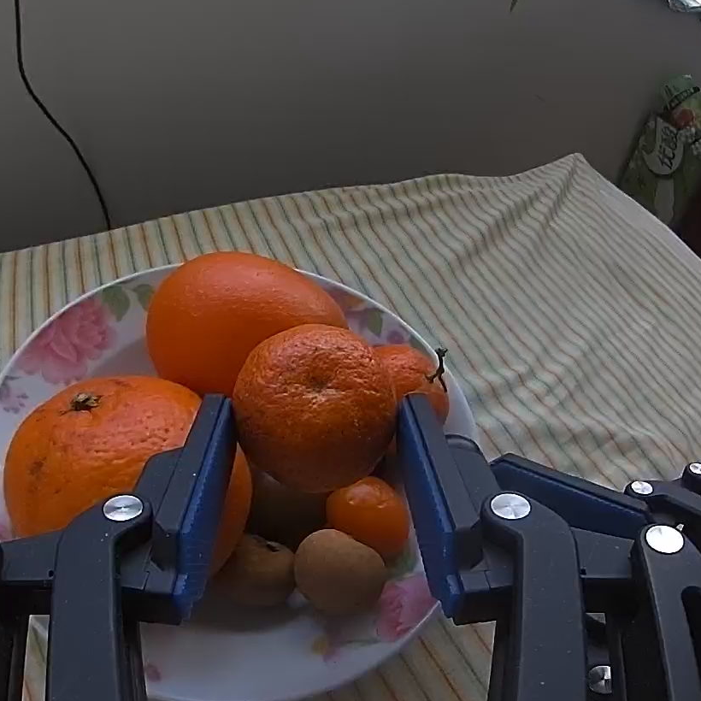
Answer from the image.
**I'm curious how wide the mandarin at (316, 419) is. Roughly is fine. Say it as you would aloud.**
Three centimetres

**Between the kumquat at (368, 513) and the mandarin at (316, 419), how far is it? Roughly is fine. Say it as you would aloud.**
Six centimetres

**Give the depth of the floral plate at (242, 671) relative to the camera. Roughly is fine. Say it as you would aloud.**
Eleven centimetres

